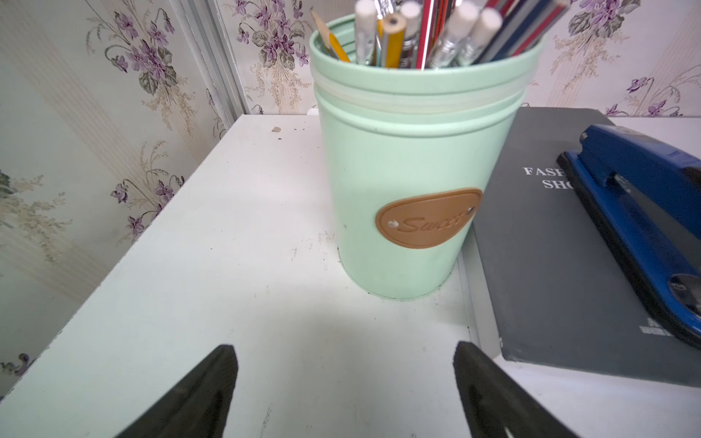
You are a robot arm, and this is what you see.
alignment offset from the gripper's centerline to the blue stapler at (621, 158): 18.8 centimetres right; 4.5 centimetres up
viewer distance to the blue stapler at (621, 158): 16.7 centimetres
